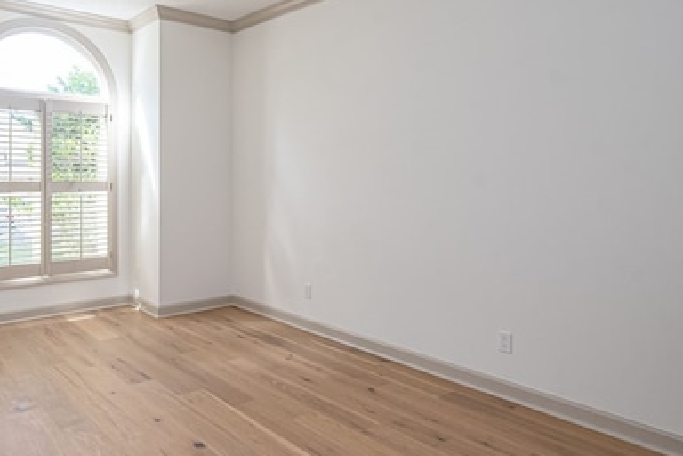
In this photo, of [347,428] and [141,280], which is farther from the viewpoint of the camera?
[141,280]

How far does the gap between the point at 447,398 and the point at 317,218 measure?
1675mm

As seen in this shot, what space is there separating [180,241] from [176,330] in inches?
32.9

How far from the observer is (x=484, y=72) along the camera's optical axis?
3.31 meters

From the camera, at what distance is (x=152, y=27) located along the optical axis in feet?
15.0

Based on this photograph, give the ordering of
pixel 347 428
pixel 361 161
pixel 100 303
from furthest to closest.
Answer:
pixel 100 303 > pixel 361 161 > pixel 347 428

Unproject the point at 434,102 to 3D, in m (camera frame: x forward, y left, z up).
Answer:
(3.55, -0.58, 0.82)

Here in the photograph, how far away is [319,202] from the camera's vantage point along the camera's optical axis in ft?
14.3

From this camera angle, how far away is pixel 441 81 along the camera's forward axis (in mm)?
3505

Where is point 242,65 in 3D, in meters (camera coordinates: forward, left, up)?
(4.96, 0.95, 1.56)

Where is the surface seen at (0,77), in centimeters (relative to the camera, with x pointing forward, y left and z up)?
(409, 289, 127)

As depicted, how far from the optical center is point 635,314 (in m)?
2.89

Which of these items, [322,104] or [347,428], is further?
[322,104]

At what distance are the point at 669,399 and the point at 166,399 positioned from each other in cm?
248

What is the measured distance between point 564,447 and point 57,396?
2.65 meters

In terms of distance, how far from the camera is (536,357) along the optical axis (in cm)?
324

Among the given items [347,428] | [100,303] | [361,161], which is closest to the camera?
[347,428]

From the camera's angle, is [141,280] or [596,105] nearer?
[596,105]

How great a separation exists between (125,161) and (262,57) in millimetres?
1666

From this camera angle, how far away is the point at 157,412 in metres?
2.88

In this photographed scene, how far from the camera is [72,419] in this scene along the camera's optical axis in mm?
2721

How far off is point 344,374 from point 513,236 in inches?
53.2

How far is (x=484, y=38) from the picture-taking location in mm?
3295
